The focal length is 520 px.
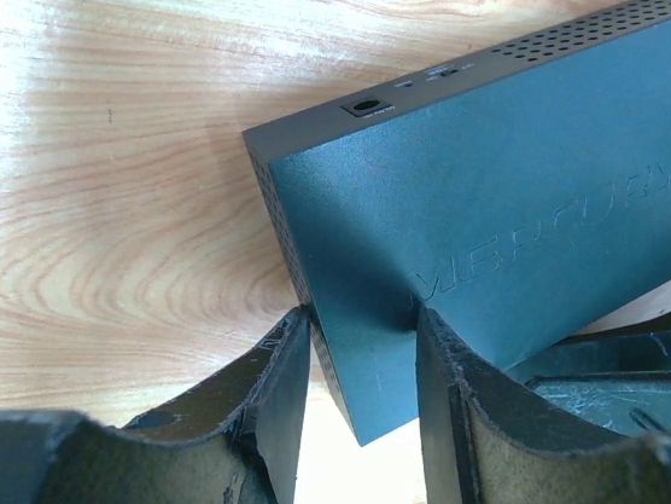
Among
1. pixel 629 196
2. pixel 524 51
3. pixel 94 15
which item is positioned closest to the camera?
pixel 94 15

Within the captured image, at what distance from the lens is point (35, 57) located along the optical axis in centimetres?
10.9

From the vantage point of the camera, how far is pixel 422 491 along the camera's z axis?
234mm

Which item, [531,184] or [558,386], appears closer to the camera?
[531,184]

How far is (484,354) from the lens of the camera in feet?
0.541

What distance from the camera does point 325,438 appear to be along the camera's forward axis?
19.2 centimetres

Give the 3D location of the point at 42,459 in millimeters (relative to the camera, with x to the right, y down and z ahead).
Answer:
(-19, 13, 34)

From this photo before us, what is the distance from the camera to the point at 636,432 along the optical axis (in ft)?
0.548

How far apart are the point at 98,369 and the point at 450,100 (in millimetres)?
116

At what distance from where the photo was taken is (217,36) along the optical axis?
11.9 cm

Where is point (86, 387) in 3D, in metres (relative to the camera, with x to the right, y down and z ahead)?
(-0.068, 0.037, 0.146)

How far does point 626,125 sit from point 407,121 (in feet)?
0.239

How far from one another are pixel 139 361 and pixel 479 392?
0.333ft

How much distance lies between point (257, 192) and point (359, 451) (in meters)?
0.117

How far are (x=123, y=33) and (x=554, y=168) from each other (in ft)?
0.363

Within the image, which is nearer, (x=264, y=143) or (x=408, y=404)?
(x=264, y=143)

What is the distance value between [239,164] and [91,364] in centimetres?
6.7

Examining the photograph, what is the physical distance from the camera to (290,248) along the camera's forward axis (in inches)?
4.98

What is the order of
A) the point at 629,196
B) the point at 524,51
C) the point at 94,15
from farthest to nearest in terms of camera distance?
1. the point at 629,196
2. the point at 524,51
3. the point at 94,15

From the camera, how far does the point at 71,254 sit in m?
0.129

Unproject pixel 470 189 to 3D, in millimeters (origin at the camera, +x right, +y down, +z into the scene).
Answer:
(34, -16, 131)

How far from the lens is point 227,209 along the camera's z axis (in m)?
0.138

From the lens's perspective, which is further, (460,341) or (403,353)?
(403,353)
